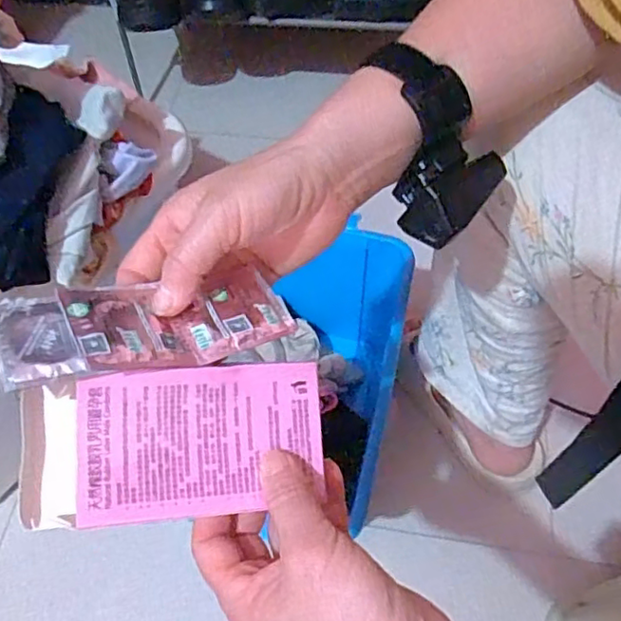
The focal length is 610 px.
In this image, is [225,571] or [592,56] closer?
[225,571]

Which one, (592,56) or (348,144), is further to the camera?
(592,56)

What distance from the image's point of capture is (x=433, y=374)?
65.9 centimetres

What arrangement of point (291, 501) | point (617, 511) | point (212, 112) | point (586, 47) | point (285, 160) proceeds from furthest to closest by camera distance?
point (212, 112) > point (617, 511) > point (586, 47) > point (285, 160) > point (291, 501)

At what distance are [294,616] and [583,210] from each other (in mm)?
301

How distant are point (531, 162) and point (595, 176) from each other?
0.039m

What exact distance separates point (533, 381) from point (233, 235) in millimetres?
388

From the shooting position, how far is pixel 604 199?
0.399m

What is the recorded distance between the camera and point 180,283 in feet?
0.975

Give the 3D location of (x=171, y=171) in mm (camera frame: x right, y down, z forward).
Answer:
(-143, -141, 614)

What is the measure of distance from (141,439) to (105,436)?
0.053 feet

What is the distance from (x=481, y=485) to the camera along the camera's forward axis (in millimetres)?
709

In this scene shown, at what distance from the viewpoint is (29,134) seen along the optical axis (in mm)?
456

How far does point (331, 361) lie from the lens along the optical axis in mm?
713

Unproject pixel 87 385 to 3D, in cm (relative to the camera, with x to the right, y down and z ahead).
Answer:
(-10.3, 3.5, 27.6)

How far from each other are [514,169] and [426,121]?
0.107 meters

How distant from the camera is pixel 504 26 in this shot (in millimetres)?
331

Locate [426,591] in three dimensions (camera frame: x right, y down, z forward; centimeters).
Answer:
(12.0, 29.5, 65.8)

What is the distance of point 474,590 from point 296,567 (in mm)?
480

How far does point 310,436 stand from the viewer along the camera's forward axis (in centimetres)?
31.3

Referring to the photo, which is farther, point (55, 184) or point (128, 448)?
point (55, 184)

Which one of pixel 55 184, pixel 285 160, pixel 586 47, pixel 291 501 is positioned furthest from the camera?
pixel 55 184

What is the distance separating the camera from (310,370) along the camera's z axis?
31.9cm
